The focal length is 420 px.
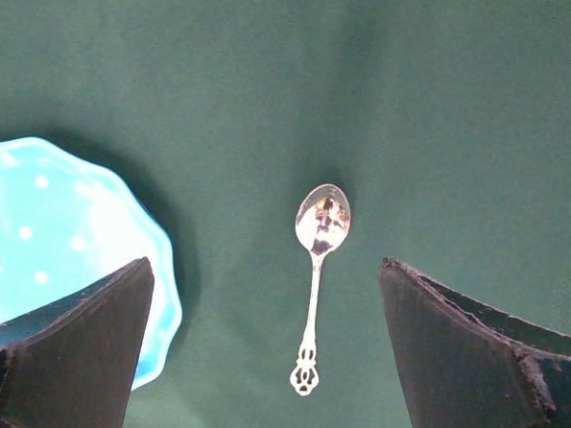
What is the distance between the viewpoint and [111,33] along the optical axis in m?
0.247

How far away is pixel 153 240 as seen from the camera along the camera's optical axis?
26.3cm

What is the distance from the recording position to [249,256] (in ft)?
0.930

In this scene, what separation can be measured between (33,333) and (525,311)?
12.18 inches

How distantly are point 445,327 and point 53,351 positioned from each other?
3.27 inches

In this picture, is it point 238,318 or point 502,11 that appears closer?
point 502,11

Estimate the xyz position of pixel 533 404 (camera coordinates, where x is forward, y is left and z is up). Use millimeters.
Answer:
(64, -38, -29)

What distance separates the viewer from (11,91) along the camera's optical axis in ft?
0.836

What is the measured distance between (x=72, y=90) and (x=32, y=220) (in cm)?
9.0

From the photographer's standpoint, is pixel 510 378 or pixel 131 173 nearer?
pixel 510 378

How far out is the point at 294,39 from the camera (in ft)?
0.821

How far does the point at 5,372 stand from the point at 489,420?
8.4cm

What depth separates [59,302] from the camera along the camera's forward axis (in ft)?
0.324

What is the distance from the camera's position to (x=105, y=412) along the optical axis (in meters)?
0.103

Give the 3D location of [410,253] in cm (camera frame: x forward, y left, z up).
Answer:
(28.3, -8.4, -2.7)

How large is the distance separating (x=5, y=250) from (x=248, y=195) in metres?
0.172

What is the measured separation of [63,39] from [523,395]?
0.934ft

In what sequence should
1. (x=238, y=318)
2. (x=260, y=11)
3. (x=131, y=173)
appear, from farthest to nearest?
(x=238, y=318) > (x=131, y=173) > (x=260, y=11)

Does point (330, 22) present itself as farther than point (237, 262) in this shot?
No

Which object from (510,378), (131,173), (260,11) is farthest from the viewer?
(131,173)

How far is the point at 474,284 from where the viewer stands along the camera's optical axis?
11.39 inches

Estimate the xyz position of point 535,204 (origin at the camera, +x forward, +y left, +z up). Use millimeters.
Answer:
(275, -163, 6)

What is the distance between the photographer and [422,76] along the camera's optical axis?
0.838 ft
